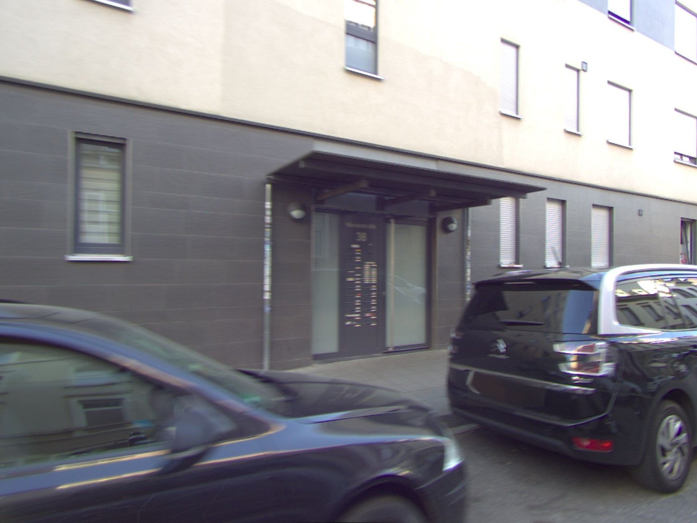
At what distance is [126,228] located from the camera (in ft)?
16.5

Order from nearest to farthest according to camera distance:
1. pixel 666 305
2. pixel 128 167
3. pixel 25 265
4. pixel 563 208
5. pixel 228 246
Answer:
pixel 666 305 → pixel 25 265 → pixel 128 167 → pixel 228 246 → pixel 563 208

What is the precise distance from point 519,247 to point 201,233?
6131 millimetres

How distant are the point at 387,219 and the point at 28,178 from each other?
480 cm

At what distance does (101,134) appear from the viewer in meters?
4.98

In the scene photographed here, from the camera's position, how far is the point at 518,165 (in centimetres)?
863

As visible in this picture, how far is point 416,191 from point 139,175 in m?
3.55

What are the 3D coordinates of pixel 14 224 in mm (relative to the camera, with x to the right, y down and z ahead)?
(-3516, -372, 4506)

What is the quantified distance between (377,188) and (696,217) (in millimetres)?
11322

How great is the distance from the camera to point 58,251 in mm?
4725

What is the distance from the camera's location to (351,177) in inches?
243

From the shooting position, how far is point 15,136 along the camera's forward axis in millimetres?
4551

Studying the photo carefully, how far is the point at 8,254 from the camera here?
4484 millimetres

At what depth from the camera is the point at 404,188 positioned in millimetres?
6823

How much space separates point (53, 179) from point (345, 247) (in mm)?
3823

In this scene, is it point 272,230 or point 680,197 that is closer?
point 272,230

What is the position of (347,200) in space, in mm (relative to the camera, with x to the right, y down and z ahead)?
(-15, -901, 6585)

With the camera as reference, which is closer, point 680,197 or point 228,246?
point 228,246

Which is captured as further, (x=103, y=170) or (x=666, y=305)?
(x=103, y=170)

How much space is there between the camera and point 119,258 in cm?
503

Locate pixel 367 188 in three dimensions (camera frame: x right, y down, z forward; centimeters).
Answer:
(28, -106, 651)

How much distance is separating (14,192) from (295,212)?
10.4 feet

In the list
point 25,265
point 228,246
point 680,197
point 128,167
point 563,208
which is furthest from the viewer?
point 680,197
